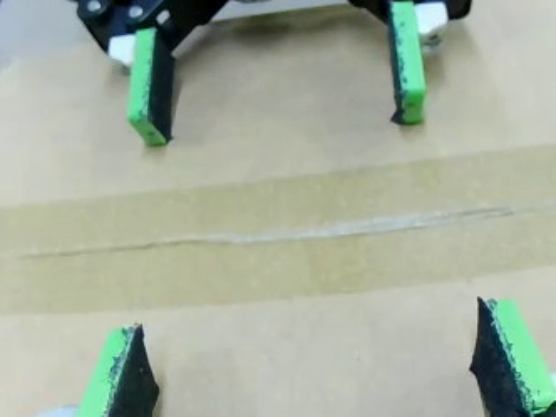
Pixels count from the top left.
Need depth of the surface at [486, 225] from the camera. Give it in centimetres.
17.4
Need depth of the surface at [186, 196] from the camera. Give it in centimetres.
19.8
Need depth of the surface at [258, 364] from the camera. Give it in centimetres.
15.8
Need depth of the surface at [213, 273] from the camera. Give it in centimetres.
17.8
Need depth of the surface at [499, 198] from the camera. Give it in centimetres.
18.0
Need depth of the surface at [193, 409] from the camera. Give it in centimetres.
15.1
